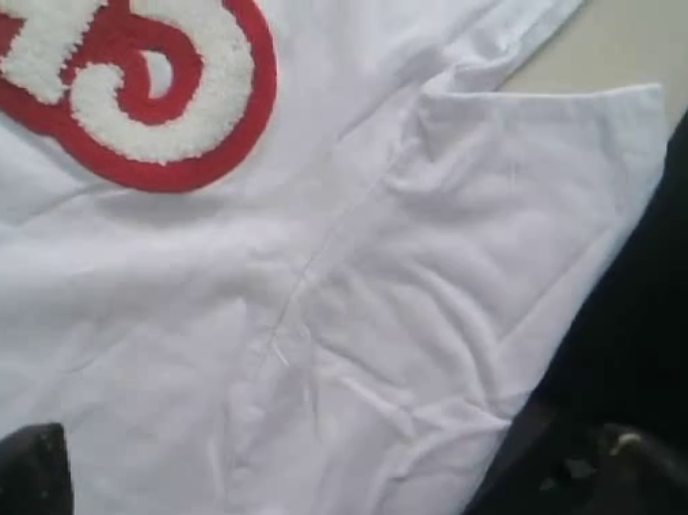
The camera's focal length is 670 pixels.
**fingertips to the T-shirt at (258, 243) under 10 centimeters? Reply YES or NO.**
NO

